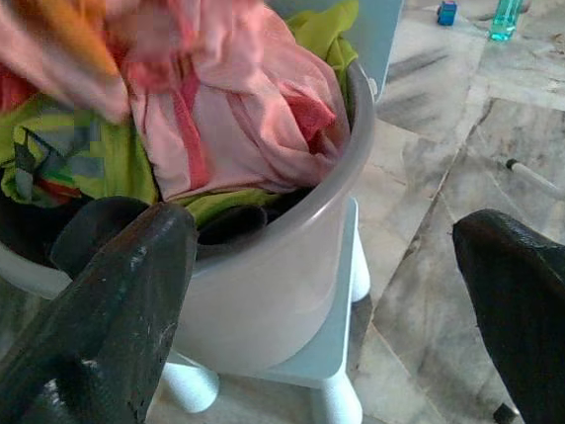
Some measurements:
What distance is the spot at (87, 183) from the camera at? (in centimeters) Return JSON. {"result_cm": 26.2}
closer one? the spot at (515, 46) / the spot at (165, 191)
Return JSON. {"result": "spot at (165, 191)"}
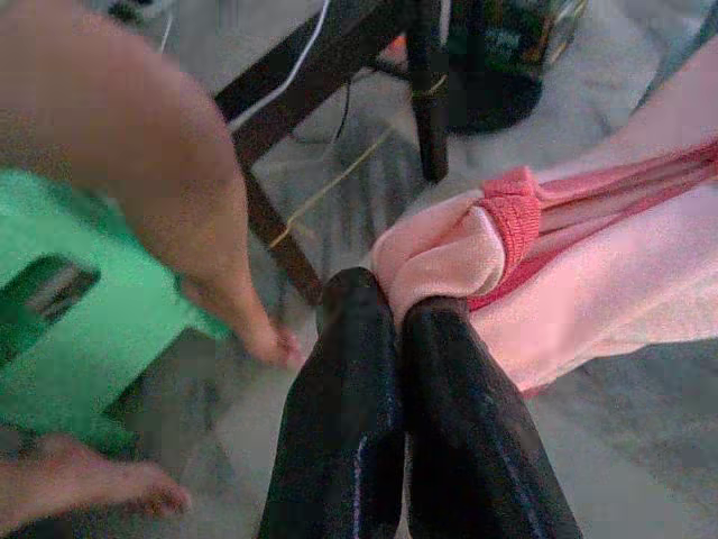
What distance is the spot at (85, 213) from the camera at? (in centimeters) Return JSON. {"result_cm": 54.0}
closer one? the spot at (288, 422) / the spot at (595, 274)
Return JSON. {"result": "spot at (288, 422)"}
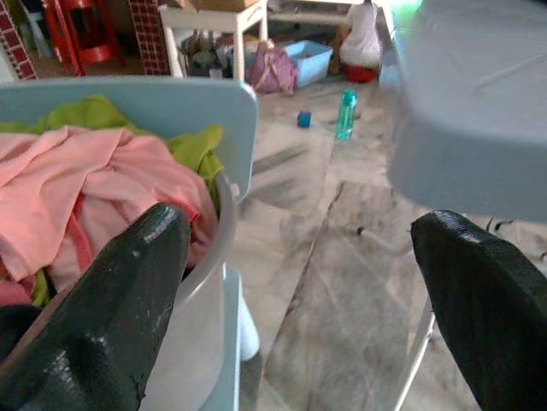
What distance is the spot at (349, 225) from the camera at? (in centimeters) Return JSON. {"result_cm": 108.2}
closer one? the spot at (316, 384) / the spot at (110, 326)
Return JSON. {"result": "spot at (110, 326)"}
